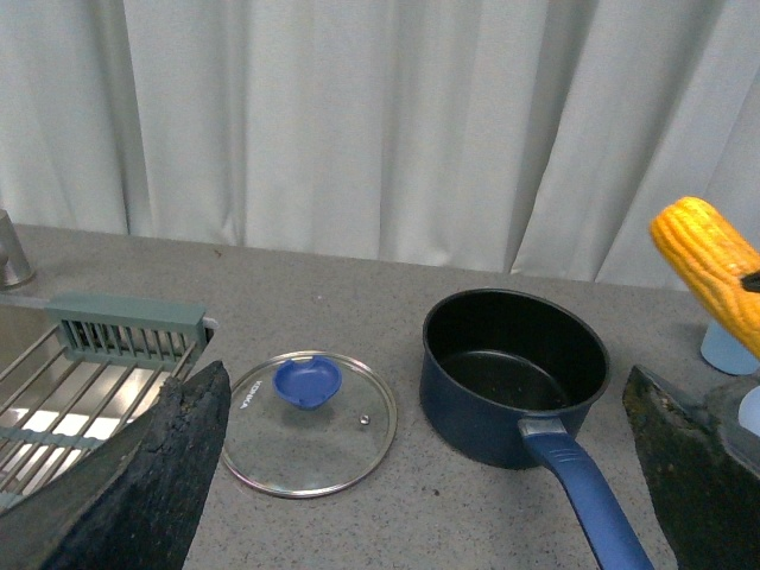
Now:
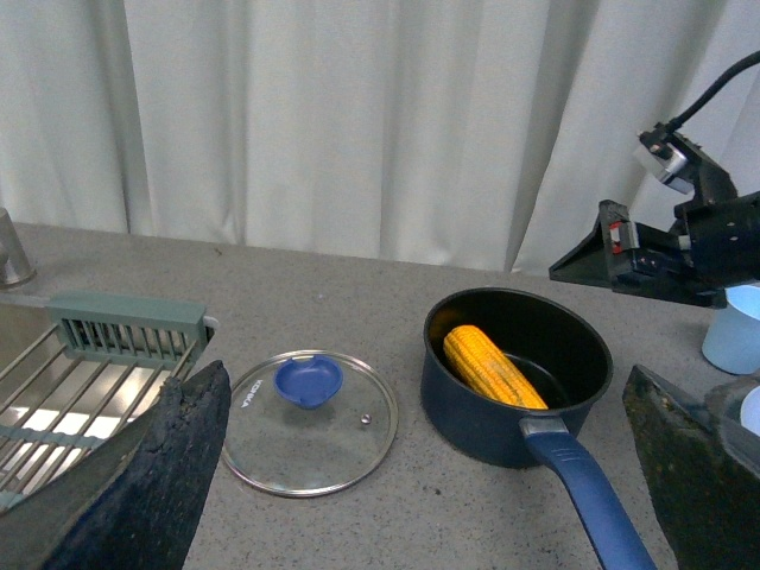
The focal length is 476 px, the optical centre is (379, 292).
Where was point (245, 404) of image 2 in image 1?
[244, 405]
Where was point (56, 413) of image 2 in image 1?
[56, 414]
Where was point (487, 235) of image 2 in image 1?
[486, 236]
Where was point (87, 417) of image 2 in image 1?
[87, 418]
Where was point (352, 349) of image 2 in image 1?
[351, 350]
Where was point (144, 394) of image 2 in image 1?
[143, 395]
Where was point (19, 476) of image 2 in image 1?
[19, 477]
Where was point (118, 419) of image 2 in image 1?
[117, 420]
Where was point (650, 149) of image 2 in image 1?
moved
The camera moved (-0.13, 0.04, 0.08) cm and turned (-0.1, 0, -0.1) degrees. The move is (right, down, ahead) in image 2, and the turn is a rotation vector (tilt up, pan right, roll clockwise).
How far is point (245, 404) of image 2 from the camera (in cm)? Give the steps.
In image 1: (244, 405)
Lens distortion: small
Corrected for the turn = (244, 405) rotated by (0.1, 0, 0.1) degrees = (244, 404)
Parallax in x = 244 - 245 = -1 px, too small to triangulate
Estimated depth: about 46.0 cm
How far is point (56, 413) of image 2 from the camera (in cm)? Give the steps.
In image 1: (56, 414)
Lens distortion: small
Corrected for the turn = (56, 414) rotated by (0.1, 0, 0.1) degrees = (56, 413)
Parallax in x = 56 - 56 = 0 px, too small to triangulate
Estimated depth: about 53.0 cm
